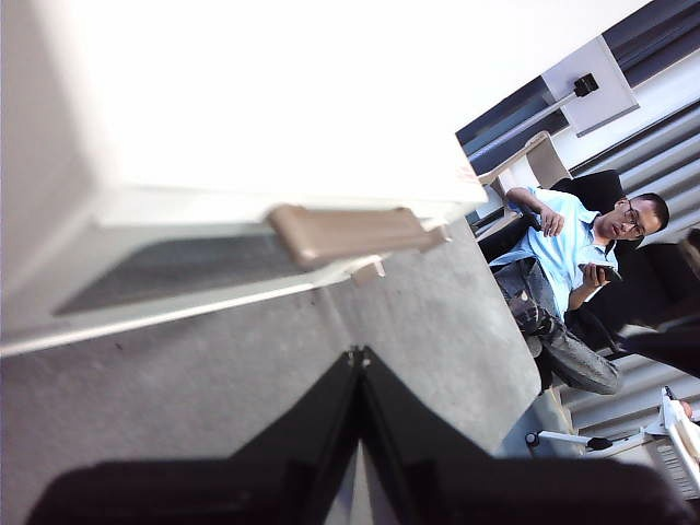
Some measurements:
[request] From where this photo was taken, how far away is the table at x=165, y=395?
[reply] Roughly 34.3 cm
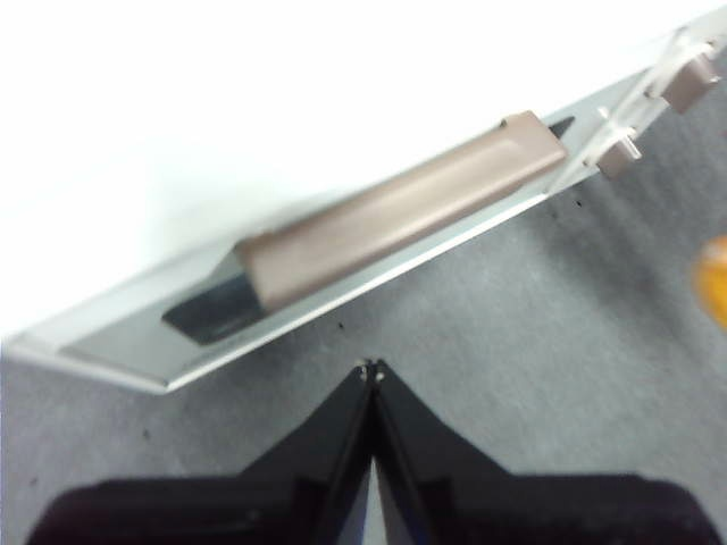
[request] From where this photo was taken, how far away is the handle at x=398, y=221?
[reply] Roughly 19.4 cm
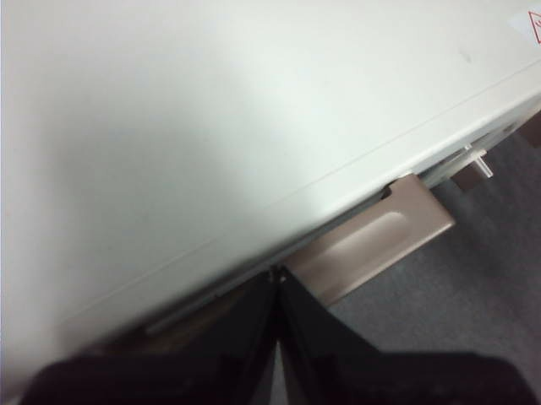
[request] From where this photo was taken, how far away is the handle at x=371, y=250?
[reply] Roughly 14.4 cm
